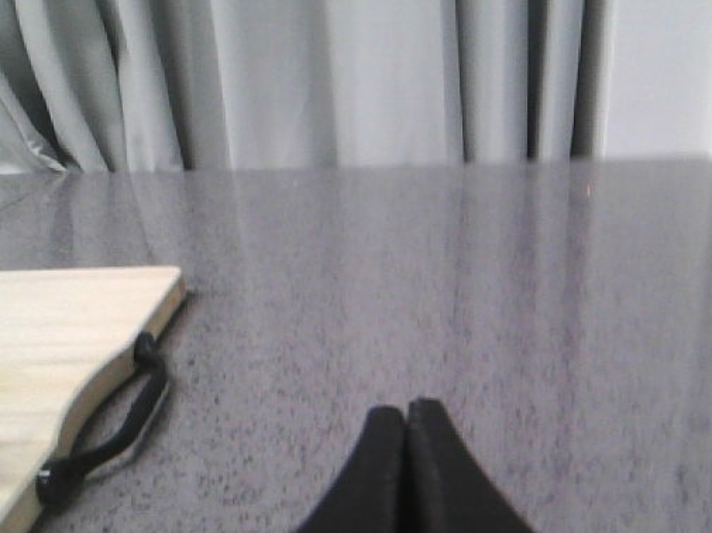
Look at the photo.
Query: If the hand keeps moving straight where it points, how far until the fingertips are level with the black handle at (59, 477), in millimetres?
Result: 108 millimetres.
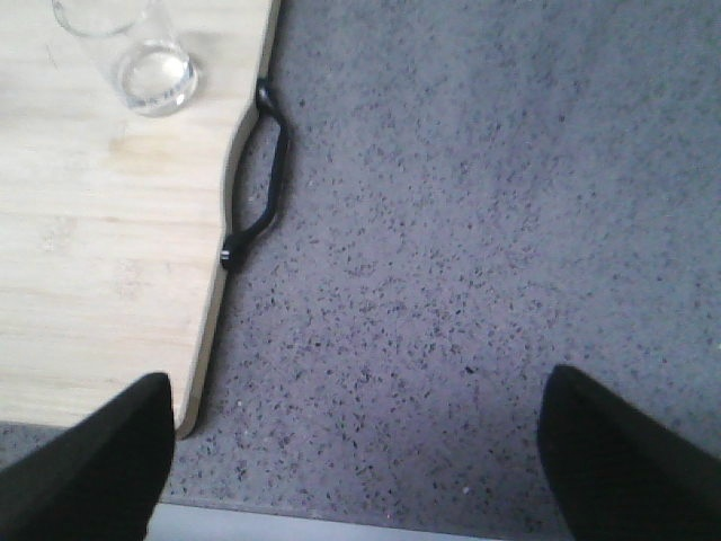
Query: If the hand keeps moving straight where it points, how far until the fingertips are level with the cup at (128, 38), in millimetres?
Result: 184 millimetres.
